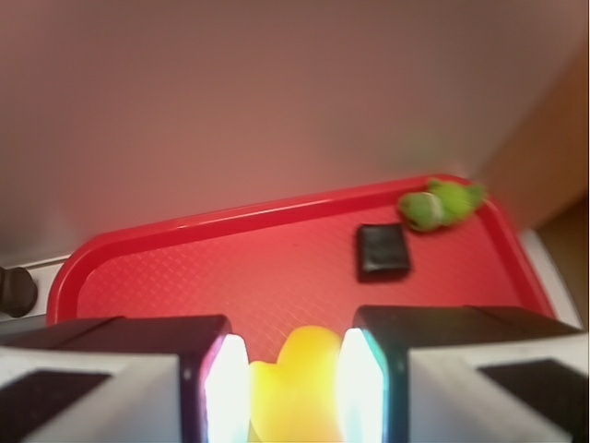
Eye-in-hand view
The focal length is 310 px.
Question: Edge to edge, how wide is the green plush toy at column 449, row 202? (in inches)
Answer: 1.9 inches

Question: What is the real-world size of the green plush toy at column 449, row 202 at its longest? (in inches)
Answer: 3.3 inches

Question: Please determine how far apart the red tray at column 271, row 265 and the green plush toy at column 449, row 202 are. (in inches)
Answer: 6.9 inches

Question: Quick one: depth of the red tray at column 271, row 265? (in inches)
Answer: 11.0 inches

